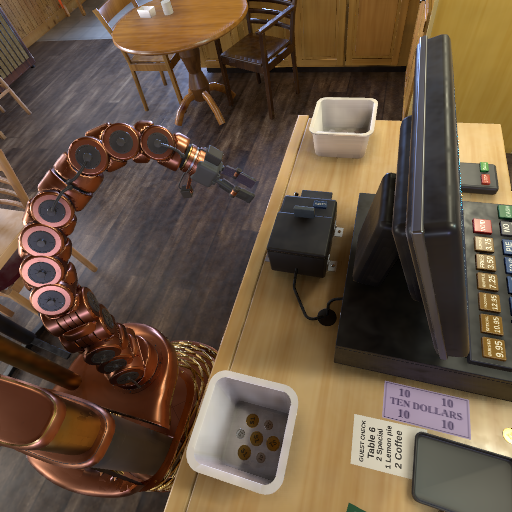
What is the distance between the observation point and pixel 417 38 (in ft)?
7.007

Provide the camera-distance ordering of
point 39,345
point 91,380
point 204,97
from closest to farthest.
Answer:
point 91,380, point 39,345, point 204,97

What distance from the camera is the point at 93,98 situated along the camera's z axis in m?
3.448

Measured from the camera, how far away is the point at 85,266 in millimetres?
2206

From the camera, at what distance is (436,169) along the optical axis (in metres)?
0.378

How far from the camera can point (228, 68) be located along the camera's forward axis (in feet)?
10.838

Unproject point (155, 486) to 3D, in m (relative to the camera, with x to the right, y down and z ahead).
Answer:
(-0.306, 0.702, 1.051)

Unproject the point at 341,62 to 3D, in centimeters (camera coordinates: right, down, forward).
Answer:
(71.9, -162.8, 290.2)

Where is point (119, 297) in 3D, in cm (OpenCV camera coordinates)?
(-80.3, 24.4, 203.0)

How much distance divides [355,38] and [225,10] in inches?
42.23

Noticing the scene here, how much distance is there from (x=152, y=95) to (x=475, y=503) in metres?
3.624

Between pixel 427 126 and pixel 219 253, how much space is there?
174.2cm

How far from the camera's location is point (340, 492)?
60.4 centimetres

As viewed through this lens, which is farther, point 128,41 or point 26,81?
point 26,81

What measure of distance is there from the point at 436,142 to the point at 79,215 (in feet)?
8.423

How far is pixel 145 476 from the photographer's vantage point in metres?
1.311

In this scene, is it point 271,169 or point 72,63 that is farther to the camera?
point 72,63

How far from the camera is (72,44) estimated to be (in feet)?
14.177

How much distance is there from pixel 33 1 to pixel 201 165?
18.317ft

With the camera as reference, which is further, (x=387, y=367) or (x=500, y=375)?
(x=387, y=367)

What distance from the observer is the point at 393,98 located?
272.2 centimetres

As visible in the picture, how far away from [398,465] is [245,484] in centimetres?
29.2

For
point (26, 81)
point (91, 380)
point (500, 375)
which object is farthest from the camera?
point (26, 81)
